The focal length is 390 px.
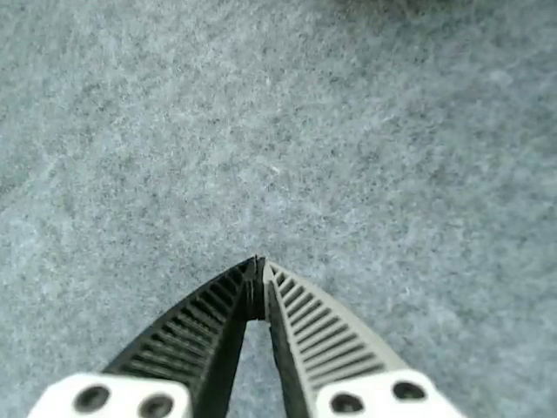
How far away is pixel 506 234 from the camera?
111 millimetres

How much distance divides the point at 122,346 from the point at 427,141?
0.137 m

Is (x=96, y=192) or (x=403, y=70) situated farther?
(x=96, y=192)

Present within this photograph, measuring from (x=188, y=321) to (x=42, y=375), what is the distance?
4.82 inches

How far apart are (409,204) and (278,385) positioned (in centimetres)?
7.4

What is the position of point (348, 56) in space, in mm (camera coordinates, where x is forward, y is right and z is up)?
(129, 23, 50)

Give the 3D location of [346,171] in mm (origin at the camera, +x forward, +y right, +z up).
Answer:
(128, 23, 12)

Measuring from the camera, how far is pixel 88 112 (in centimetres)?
16.8

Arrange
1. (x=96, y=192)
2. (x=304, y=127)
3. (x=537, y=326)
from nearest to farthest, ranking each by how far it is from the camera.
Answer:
(x=537, y=326) < (x=304, y=127) < (x=96, y=192)

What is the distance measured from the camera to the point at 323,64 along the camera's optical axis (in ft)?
0.431

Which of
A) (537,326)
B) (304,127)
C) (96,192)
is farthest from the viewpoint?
(96,192)

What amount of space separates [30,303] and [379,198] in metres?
0.159

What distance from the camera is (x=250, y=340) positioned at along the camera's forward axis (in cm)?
13.8

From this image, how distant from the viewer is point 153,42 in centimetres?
15.7

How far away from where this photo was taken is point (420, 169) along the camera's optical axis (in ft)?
0.393

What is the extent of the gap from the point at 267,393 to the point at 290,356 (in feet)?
0.178

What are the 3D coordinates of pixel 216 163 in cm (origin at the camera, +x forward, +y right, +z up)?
(14.5, -2.3, 1.7)

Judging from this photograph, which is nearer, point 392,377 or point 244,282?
point 392,377

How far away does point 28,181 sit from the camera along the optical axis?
18.0cm

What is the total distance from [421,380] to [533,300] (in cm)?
5.5

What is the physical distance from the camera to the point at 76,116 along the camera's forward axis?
17.1 centimetres

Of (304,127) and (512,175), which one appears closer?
(512,175)

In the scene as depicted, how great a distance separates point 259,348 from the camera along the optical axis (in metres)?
0.136
